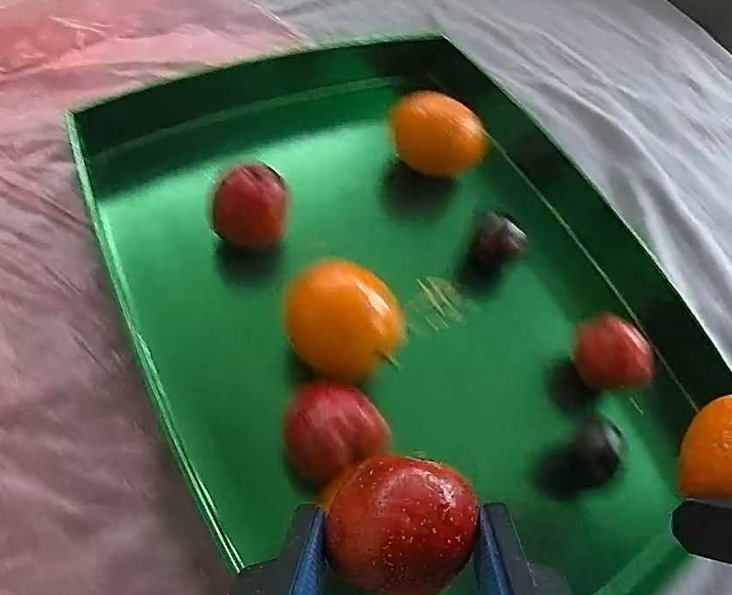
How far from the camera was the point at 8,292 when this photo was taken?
20.1 centimetres

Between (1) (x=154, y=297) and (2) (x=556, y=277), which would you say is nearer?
(1) (x=154, y=297)

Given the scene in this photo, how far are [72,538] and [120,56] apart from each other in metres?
0.274

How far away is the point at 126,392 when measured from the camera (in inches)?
7.40

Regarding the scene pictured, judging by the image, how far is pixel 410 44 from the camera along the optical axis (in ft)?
0.983

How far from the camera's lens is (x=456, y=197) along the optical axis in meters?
0.267

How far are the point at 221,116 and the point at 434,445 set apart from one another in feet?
0.658

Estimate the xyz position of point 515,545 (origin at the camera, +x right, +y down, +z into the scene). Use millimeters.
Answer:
(28, 46, 91)

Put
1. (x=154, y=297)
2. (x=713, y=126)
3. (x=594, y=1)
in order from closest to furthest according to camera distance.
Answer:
(x=154, y=297)
(x=713, y=126)
(x=594, y=1)

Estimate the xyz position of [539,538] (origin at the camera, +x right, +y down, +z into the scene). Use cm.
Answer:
(6.5, 8.9, 18.1)

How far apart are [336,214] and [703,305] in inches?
7.84

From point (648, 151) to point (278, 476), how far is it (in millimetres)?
294

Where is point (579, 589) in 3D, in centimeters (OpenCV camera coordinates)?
(8.1, 10.8, 17.1)

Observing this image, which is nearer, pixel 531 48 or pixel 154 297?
pixel 154 297

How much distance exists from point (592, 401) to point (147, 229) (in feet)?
0.690

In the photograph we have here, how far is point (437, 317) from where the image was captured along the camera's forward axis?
22.7 centimetres

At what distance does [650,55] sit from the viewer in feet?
1.287

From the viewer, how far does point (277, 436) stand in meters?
0.188

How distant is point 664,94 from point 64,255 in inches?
16.24

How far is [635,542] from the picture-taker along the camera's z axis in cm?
18.4

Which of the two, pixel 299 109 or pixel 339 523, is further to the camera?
pixel 299 109

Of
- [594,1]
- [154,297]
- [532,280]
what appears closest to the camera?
[154,297]

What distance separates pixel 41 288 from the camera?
205 millimetres
